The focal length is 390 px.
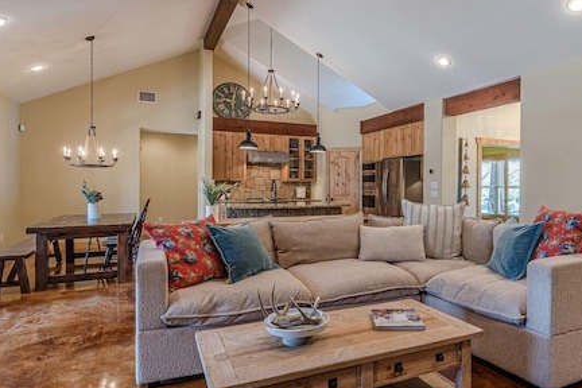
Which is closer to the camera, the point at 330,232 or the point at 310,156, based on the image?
the point at 330,232

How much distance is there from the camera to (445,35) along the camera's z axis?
4160 mm

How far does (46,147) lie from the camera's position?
724 centimetres

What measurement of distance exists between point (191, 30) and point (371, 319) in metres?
6.09

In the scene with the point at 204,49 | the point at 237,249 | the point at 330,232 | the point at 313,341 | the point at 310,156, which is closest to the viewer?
the point at 313,341

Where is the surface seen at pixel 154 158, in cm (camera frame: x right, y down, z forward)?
(-300, -81, 928)

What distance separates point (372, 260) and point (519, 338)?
1.31 meters

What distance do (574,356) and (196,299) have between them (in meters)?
2.18

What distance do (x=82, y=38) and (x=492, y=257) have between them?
5315 mm

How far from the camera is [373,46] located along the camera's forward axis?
4.98 meters

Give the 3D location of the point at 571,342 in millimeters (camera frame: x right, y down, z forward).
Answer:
(1560, 829, 1984)

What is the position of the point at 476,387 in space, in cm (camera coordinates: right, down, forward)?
(106, 111, 212)

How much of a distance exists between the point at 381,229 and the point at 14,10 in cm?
377

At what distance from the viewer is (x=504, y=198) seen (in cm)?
660

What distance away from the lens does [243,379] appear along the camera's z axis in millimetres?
1496

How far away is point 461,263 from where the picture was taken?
10.2 feet

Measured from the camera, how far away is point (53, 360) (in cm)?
282

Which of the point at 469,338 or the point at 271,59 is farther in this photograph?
the point at 271,59

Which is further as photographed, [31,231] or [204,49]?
[204,49]

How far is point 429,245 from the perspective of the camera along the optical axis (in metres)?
3.40

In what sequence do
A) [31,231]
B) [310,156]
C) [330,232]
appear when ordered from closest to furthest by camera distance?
[330,232]
[31,231]
[310,156]

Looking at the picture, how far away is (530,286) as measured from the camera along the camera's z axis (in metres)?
2.05

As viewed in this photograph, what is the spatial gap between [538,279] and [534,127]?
108 inches
